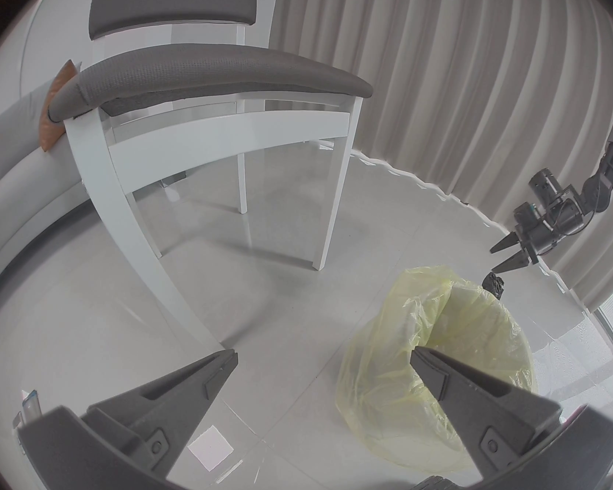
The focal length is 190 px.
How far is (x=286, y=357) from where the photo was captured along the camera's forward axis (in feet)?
1.133

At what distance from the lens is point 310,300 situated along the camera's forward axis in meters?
0.443

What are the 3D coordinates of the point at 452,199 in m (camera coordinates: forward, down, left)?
(1.009, -0.302, -0.917)

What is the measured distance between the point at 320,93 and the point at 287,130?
0.136m

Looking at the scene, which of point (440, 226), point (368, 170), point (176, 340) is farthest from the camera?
point (368, 170)

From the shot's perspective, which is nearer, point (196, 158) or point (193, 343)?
point (196, 158)

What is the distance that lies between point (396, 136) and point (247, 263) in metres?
1.187

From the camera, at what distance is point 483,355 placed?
0.639 ft

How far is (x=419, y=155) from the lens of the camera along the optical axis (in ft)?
3.461

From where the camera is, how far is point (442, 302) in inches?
7.97

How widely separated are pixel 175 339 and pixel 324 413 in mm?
341

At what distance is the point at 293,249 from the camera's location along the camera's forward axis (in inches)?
21.78

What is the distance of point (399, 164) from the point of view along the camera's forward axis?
1.114m

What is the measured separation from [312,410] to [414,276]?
0.298 metres

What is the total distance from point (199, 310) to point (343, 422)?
38.0cm

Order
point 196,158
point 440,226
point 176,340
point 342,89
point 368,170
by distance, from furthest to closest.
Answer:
point 368,170 > point 440,226 > point 176,340 > point 342,89 > point 196,158

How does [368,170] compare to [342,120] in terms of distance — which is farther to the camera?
[368,170]

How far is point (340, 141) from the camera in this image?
29.4 centimetres

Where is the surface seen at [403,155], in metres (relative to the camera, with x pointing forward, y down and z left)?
(1.069, -0.579, -0.607)

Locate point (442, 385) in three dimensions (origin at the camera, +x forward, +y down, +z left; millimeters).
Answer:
(54, 56, -54)

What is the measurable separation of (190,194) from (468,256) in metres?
1.184

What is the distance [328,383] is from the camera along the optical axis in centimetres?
31.5

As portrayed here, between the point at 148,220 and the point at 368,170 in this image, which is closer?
the point at 148,220
